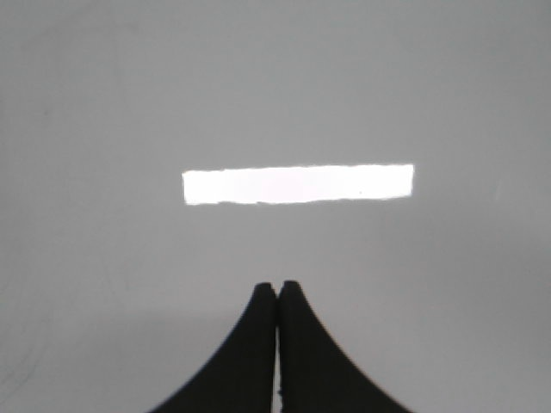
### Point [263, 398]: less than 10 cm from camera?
Yep.

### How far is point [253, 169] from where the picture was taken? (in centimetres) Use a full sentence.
The camera sees point [253, 169] at a depth of 24.4 cm.

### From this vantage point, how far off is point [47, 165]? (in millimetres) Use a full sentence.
From the viewpoint of this photo, point [47, 165] is 244 mm away.

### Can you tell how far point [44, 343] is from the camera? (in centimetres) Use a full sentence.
The z-distance from the camera to point [44, 343] is 20.3 cm.

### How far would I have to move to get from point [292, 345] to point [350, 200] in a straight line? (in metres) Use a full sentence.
A straight line from point [292, 345] to point [350, 200] would be 0.162 m long.

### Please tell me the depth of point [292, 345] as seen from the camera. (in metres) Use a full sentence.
From the viewpoint of this photo, point [292, 345] is 0.081 m away.

